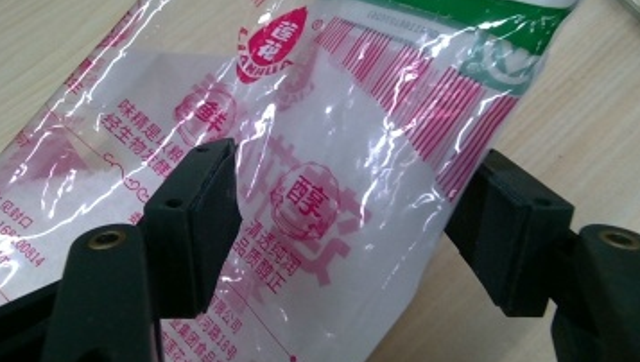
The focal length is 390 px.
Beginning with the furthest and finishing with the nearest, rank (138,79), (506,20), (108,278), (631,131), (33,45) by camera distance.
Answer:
(33,45) > (631,131) > (138,79) > (506,20) > (108,278)

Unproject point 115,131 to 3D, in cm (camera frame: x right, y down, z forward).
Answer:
(-5.9, -1.4, 11.1)

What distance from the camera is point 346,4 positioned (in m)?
0.110

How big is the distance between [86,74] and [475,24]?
0.105 metres

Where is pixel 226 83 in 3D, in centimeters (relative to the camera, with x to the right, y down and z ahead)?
(-2.9, -3.0, 11.9)

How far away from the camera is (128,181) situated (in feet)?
0.371

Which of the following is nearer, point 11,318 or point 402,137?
point 11,318

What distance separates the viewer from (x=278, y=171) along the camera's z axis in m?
0.101

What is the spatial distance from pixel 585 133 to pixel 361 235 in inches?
4.08

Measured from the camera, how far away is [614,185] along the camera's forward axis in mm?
130

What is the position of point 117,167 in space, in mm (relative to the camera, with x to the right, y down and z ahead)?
(-59, -4, 112)

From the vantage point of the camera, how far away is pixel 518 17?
3.51 inches

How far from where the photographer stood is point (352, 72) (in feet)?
0.332

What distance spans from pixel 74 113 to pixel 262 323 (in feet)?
0.257

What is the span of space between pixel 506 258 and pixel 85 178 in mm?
110

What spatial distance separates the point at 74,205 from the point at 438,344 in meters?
0.114

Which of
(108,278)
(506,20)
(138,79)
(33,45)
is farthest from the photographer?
(33,45)

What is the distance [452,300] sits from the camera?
0.123 m

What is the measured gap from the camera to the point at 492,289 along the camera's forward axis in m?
0.079

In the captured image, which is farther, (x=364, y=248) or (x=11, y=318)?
(x=364, y=248)

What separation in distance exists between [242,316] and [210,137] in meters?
0.052

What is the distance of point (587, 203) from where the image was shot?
0.129m

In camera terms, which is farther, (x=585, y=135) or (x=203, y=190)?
(x=585, y=135)
